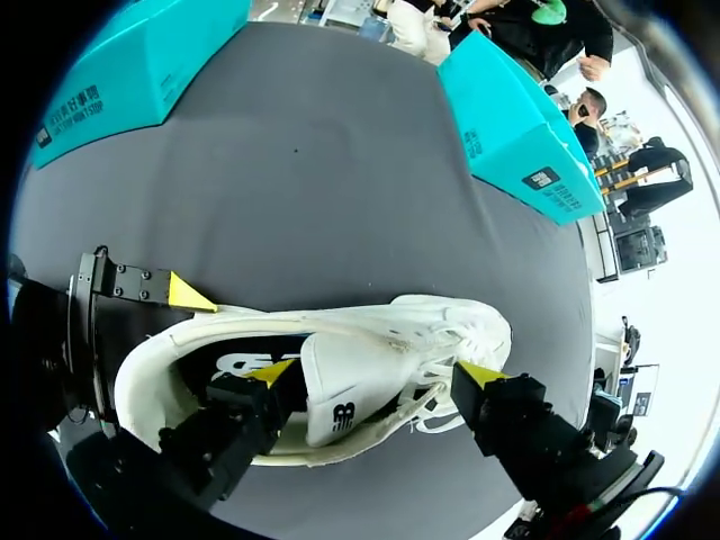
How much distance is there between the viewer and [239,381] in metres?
0.070

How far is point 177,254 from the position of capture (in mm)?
135

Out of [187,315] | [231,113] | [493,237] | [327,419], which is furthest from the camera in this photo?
[493,237]

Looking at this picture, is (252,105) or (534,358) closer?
(252,105)

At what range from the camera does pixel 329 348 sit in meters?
0.097

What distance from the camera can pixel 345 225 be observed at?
7.98 inches

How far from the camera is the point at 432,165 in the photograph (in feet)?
0.866

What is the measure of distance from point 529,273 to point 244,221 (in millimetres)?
387

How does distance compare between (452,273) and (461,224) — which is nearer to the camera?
(452,273)

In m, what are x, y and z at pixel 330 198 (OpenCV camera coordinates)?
(-0.043, -0.070, 0.200)

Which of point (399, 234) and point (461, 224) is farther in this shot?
point (461, 224)

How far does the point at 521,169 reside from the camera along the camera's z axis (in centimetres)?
26.7

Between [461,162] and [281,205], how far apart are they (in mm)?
250

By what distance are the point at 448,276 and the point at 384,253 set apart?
77mm

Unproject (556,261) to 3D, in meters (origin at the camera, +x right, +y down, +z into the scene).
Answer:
(0.373, -0.032, 0.392)

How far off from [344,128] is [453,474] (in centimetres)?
42.9

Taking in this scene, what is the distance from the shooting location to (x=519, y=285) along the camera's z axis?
30.4 cm

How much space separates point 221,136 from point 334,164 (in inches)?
4.78

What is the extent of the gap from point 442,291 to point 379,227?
0.299 ft

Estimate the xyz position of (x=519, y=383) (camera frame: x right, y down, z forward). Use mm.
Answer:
(56, 42, 74)

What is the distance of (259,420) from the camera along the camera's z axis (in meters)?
0.063

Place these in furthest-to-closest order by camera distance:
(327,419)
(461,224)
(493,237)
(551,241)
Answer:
(551,241) → (493,237) → (461,224) → (327,419)

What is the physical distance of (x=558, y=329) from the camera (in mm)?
361
